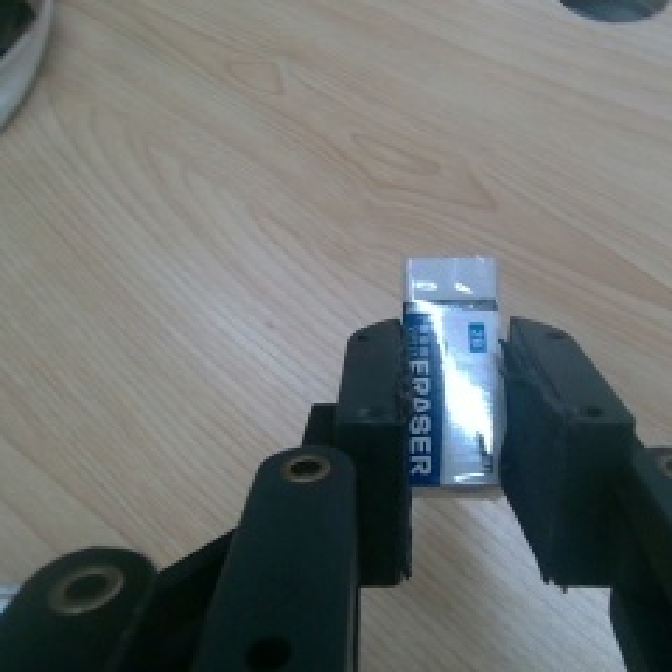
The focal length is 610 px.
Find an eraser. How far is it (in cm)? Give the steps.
Pixel: (449, 379)
Opposite edges: (453, 259), (453, 488)
Span in pixels = 488 - 259 = 229 px
True span ≈ 3.6 cm
Depth = focal length × true span / span in pixels = 610 × 3.6 / 229 = 9.6 cm
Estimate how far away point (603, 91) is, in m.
0.229
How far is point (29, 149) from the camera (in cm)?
22.7
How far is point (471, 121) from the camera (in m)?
0.224
